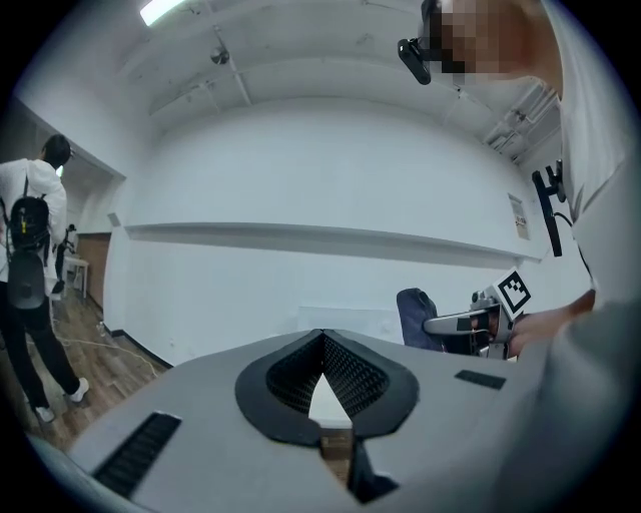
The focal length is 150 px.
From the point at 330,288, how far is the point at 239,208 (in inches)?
35.04

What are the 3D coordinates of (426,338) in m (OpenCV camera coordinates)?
(0.171, 0.136, 0.201)

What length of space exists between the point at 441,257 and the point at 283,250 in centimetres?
131.6

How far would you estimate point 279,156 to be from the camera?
1107 mm

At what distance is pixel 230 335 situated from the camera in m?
1.01

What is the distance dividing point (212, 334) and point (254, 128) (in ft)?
6.43

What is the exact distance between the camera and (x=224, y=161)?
1.12 metres

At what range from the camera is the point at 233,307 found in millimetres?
1046

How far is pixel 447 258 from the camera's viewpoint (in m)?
1.10

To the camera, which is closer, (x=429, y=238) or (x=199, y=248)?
(x=429, y=238)

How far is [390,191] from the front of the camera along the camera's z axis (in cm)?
103.4

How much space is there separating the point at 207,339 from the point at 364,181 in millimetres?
1790

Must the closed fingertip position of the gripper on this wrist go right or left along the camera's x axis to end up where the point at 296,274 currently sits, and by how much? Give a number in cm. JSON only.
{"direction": "left", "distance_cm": 19.0}

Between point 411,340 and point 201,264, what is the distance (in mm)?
1496

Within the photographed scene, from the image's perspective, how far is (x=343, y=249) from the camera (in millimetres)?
1124

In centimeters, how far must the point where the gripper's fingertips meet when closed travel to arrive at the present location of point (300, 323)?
57.3

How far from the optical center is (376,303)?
1042 millimetres

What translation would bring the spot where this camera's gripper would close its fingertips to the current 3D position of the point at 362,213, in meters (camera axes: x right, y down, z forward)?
(0.268, -0.341, 0.889)

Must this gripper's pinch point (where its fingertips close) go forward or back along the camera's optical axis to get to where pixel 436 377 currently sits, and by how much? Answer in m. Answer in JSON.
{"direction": "back", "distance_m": 0.067}

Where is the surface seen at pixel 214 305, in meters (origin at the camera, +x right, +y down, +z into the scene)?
(-0.869, 0.403, 1.048)

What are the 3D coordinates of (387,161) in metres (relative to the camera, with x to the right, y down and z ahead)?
(0.546, -0.787, 1.090)

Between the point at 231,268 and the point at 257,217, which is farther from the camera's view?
the point at 231,268

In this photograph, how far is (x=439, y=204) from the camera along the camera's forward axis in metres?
1.02

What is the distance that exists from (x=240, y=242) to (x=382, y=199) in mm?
1145
